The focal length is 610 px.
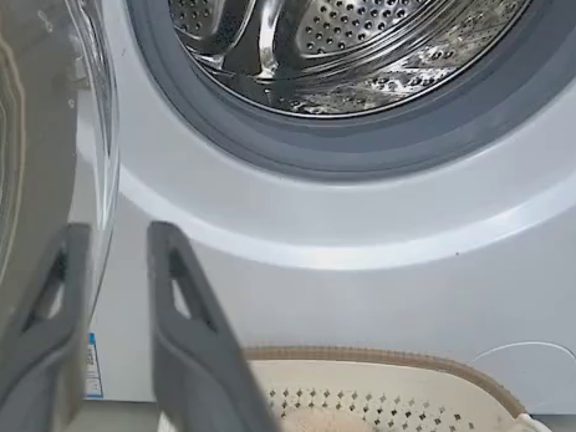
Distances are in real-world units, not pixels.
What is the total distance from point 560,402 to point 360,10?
1.593 ft

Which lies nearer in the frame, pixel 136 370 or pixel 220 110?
pixel 220 110

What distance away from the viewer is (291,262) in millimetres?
548

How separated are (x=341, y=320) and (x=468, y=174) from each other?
0.17 meters

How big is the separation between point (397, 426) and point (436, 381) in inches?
2.63

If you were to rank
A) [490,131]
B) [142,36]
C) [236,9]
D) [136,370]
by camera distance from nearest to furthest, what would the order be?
[142,36] → [490,131] → [136,370] → [236,9]

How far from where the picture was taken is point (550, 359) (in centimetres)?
65.0

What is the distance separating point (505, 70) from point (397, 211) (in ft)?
0.44

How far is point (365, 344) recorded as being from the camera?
2.005ft

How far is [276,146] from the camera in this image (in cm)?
49.7

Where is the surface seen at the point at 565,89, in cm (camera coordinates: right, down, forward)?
(19.5, -9.2, 49.7)

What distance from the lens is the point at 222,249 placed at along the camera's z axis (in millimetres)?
529

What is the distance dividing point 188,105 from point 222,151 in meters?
0.05

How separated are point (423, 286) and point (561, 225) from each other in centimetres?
11.5

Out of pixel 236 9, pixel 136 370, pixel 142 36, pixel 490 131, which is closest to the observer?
pixel 142 36

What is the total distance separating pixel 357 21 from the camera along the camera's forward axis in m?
0.80

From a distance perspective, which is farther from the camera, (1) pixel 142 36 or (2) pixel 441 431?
(2) pixel 441 431

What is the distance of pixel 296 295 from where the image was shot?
56.7 centimetres

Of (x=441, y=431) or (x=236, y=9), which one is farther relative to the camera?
(x=236, y=9)

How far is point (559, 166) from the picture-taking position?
53.2cm

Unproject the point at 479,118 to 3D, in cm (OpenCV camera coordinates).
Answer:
(13.7, -7.2, 49.9)

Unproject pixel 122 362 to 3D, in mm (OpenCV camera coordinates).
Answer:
(-166, 151, 604)

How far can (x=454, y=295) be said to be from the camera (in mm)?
584
